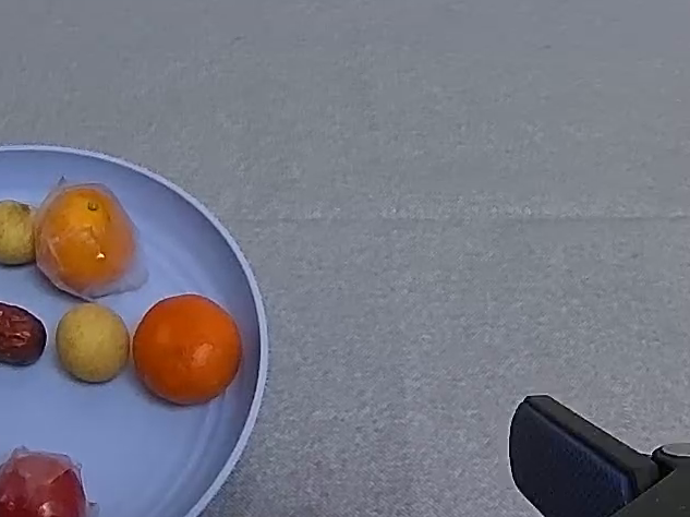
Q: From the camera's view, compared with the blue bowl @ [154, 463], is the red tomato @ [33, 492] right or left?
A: left
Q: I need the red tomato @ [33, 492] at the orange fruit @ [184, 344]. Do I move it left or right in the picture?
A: right
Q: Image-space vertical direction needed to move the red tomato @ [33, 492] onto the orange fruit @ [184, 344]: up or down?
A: up
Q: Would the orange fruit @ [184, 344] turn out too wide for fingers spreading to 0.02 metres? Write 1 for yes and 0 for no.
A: 1
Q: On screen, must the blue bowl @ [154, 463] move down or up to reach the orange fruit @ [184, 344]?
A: up
